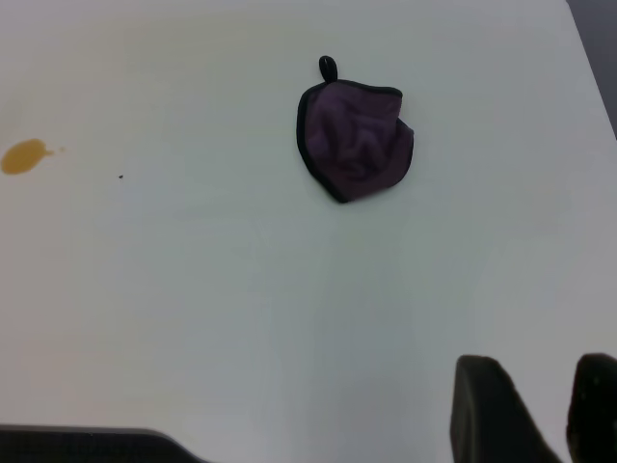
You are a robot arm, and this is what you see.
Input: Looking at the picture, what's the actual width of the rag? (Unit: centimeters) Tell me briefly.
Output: Best guess: 13.4 cm.
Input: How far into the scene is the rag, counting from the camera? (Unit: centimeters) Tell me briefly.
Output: About 59.6 cm from the camera.
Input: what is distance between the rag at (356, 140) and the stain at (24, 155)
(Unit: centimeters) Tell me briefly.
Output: roughly 33.4 cm
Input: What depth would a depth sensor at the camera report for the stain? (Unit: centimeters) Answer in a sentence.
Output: It's roughly 59.4 cm from the lens.
